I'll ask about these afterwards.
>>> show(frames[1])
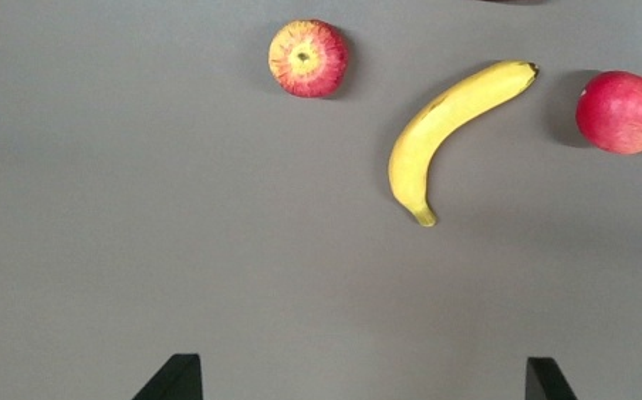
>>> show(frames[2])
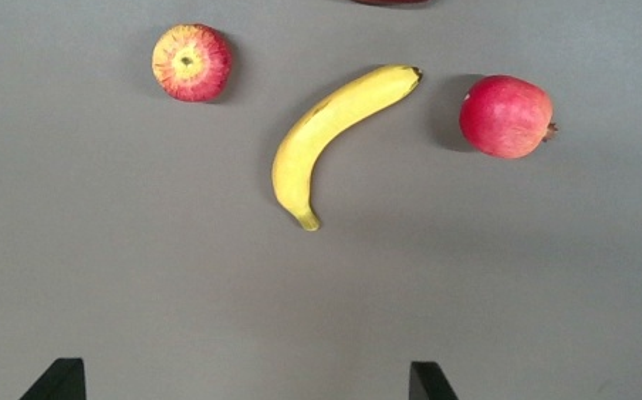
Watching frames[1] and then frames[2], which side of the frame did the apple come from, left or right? Right.
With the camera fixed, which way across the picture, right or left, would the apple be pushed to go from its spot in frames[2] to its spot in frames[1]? Right.
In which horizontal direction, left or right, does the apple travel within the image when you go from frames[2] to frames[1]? Right.
